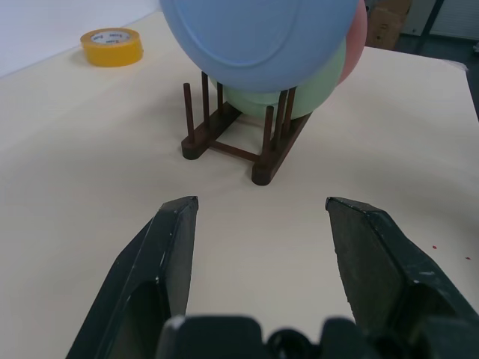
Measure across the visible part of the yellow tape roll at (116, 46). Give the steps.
True size ≈ 10.0 cm
Endpoints: (84, 49), (141, 45)
Apparent size = sqrt((141 - 84)^2 + (49 - 45)^2) = 57 px
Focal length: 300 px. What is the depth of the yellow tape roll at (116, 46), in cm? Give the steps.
Distance = focal length * true size / apparent size = 300 * 10.0 / 57 = 52.6 cm
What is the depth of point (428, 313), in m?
0.064
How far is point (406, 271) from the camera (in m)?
0.063
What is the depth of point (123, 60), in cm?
53.1
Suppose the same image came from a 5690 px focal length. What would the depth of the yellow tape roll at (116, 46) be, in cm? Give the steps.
Distance = focal length * true size / apparent size = 5690 * 10.0 / 57 = 998.2 cm
